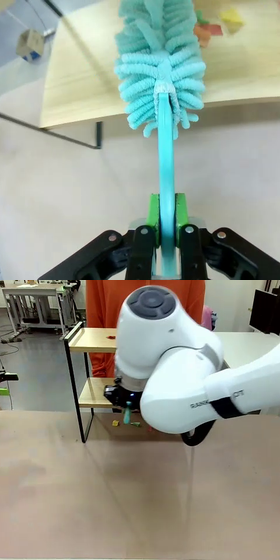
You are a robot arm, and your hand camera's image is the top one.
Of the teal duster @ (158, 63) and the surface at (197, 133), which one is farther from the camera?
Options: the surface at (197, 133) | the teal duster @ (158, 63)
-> the surface at (197, 133)
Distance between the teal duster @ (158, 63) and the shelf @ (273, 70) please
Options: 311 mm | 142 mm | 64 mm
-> 142 mm
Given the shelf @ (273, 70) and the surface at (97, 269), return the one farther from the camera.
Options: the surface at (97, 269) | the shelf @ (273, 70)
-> the shelf @ (273, 70)
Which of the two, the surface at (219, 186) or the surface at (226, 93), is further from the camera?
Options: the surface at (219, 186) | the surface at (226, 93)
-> the surface at (219, 186)
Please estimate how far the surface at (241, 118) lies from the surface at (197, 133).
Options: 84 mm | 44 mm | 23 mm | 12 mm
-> 84 mm
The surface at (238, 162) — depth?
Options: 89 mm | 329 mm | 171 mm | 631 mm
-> 329 mm
